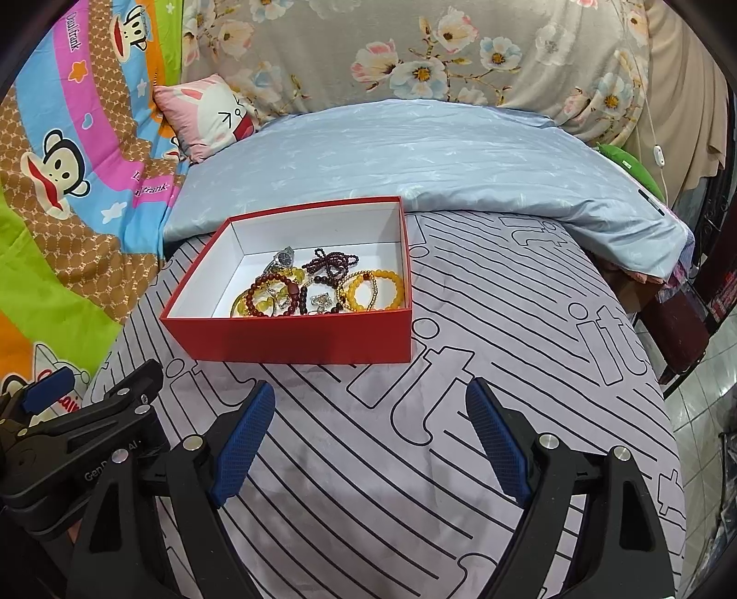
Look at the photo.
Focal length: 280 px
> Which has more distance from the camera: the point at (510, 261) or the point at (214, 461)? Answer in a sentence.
As for the point at (214, 461) and the point at (510, 261), the farther away is the point at (510, 261).
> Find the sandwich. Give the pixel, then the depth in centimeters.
There isn't a sandwich in this view.
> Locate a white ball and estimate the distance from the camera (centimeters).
I can't find the white ball in this picture.
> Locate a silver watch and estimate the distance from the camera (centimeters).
(281, 261), 33.1 cm
